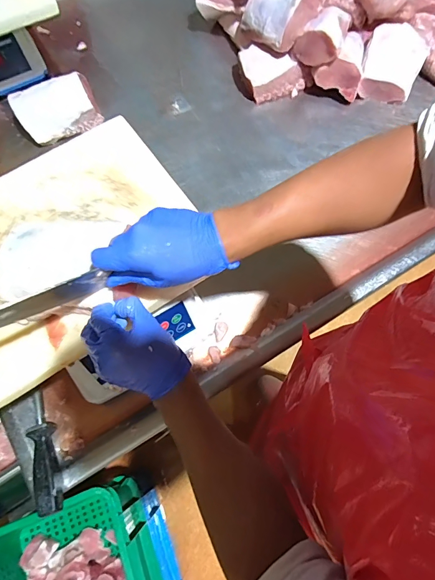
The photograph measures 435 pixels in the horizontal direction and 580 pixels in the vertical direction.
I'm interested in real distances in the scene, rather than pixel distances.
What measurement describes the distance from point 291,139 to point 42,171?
520 mm

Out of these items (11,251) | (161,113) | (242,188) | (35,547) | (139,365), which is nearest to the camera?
(139,365)

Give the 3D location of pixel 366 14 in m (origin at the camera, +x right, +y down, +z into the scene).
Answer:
(0.345, -0.635, 0.841)

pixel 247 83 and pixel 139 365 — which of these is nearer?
pixel 139 365

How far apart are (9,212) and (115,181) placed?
158 mm

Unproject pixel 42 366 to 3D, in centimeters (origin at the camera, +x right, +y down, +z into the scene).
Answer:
(-21.6, 9.5, 43.6)

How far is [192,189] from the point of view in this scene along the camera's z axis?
29.08 inches

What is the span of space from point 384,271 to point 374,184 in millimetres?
353

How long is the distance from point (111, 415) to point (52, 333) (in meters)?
0.22

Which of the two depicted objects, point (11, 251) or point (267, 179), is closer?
point (11, 251)

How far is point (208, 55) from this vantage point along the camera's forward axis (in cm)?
92.0

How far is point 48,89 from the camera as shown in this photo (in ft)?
2.53

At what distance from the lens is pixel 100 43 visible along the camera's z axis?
3.155ft

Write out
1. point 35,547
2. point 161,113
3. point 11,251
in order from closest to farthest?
point 11,251 → point 161,113 → point 35,547

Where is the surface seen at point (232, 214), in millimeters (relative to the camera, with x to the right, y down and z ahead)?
(16, -76, 363)

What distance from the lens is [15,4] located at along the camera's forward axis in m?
0.69

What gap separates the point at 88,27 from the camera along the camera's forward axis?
96.5 cm

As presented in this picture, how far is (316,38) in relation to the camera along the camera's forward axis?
75.7cm

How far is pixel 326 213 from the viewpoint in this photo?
1.146 feet

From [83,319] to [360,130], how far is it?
0.74m

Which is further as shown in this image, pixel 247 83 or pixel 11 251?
pixel 247 83

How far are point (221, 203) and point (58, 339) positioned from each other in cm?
42.5

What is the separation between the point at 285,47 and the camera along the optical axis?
2.624 feet
